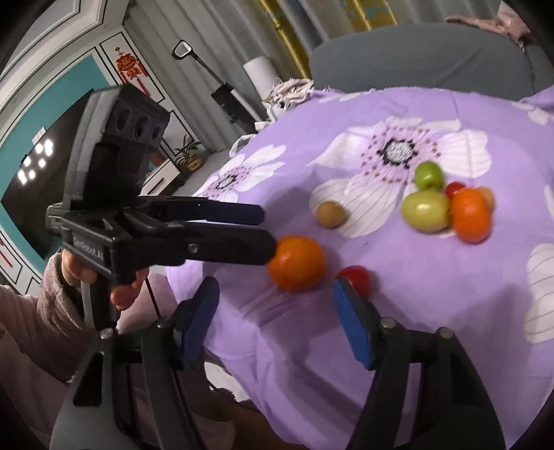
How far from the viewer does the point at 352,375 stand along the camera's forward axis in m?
0.09

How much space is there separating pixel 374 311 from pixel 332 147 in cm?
23.5

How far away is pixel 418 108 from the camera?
0.30 metres

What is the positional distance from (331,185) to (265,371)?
196mm

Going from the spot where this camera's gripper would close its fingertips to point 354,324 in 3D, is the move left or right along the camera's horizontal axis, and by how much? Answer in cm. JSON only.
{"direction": "right", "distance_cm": 3.2}

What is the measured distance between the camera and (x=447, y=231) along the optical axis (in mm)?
140

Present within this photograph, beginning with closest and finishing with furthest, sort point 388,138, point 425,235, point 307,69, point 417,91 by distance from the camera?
point 425,235, point 388,138, point 417,91, point 307,69

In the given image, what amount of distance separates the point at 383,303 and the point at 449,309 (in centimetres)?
5.1

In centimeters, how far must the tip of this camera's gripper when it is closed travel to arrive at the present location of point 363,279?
5.6

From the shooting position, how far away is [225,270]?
8.00 inches

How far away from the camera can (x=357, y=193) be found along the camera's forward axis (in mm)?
220

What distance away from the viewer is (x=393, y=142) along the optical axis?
22.7 centimetres

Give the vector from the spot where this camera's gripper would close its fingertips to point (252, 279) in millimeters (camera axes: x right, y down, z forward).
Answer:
(-24, 11, 52)

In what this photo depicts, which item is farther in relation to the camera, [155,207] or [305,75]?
[305,75]

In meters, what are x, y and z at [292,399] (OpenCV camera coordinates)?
(0.009, 0.106, 0.097)

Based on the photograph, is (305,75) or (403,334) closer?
(403,334)

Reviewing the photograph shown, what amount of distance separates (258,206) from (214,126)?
2.20 metres

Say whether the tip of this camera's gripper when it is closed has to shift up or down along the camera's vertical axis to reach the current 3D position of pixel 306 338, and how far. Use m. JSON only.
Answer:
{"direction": "down", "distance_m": 0.036}

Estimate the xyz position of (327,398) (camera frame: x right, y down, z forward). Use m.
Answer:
(0.029, 0.102, 0.092)

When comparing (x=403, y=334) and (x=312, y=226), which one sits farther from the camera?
(x=312, y=226)

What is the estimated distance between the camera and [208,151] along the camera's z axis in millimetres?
2405

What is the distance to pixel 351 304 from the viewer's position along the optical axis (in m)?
0.09

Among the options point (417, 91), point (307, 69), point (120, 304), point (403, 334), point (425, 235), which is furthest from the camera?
point (307, 69)

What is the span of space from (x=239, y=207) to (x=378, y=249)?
0.13 m

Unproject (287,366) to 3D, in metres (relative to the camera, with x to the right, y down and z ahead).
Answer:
(0.006, 0.087, 0.111)

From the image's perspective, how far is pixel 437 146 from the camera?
18.7 centimetres

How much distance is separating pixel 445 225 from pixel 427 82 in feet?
1.75
